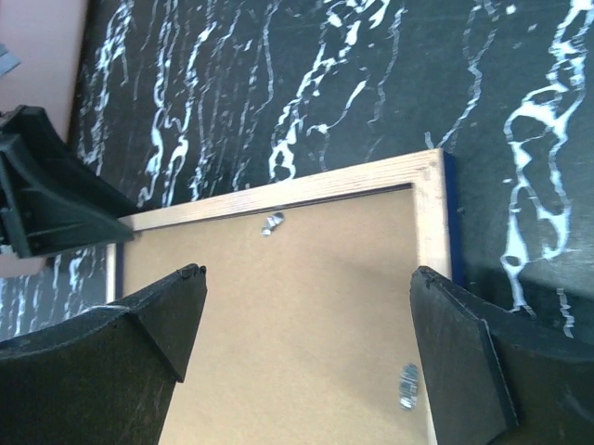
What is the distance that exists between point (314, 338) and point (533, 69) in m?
0.185

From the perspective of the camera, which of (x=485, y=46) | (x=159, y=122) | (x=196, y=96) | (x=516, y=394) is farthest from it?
(x=159, y=122)

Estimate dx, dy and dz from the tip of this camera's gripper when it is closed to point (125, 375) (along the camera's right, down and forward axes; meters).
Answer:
(-0.041, 0.015, -0.057)

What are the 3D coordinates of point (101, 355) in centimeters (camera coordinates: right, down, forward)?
(-3.9, 2.7, 8.3)

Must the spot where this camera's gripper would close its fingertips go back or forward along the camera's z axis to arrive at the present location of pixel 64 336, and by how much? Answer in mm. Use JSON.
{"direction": "back", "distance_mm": 67}

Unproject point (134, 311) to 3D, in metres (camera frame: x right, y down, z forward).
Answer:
(-0.039, 0.021, 0.098)

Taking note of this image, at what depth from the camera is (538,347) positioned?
2.67 inches

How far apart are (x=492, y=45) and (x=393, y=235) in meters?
0.107

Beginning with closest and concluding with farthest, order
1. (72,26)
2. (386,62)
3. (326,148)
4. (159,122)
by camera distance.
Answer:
(386,62) < (326,148) < (159,122) < (72,26)

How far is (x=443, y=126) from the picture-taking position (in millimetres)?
206

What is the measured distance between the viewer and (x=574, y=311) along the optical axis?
160 mm

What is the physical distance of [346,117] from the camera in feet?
0.815

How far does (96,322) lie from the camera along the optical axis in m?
0.092

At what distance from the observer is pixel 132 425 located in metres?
0.095

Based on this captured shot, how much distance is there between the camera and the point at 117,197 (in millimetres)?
387

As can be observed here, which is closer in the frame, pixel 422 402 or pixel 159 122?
pixel 422 402

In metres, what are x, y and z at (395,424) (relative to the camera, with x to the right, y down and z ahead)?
(0.052, 0.107, 0.207)

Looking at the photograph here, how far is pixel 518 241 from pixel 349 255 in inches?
3.57

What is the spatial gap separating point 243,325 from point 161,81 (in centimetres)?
25.3

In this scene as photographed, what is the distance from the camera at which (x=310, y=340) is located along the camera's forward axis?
24.6cm

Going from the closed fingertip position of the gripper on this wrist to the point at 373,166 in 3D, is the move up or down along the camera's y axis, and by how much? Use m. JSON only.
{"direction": "up", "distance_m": 0.050}

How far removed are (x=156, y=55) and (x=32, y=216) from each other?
0.191 m

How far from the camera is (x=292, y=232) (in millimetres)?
262

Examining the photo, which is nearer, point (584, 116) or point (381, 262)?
point (584, 116)

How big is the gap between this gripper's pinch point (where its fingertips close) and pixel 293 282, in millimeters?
111

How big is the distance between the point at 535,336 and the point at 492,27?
0.570 feet

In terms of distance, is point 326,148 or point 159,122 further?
point 159,122
